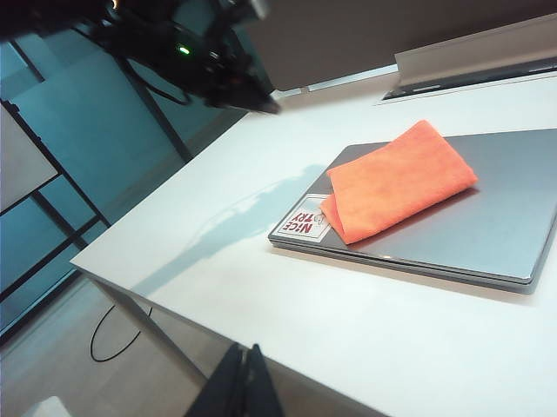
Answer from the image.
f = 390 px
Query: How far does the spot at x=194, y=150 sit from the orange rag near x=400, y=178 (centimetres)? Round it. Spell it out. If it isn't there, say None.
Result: Three hundred twenty centimetres.
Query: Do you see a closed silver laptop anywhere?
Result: Yes.
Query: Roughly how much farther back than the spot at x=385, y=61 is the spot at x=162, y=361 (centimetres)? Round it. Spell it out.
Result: Seventy-four centimetres.
